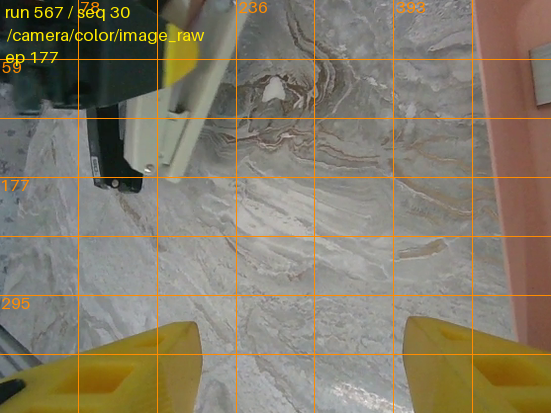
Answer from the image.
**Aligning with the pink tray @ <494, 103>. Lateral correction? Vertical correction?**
7.1 cm right and 4.1 cm up

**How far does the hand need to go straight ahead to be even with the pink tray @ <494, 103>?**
roughly 7.1 cm

